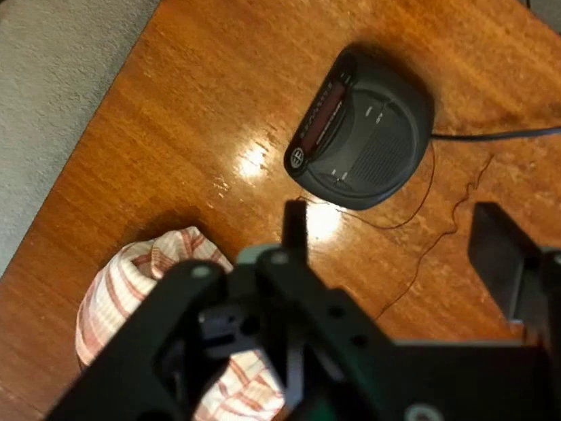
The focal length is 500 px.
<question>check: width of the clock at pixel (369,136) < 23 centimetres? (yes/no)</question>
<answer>Yes</answer>
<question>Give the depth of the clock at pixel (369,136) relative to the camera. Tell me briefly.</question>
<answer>It's 42.3 centimetres away.</answer>
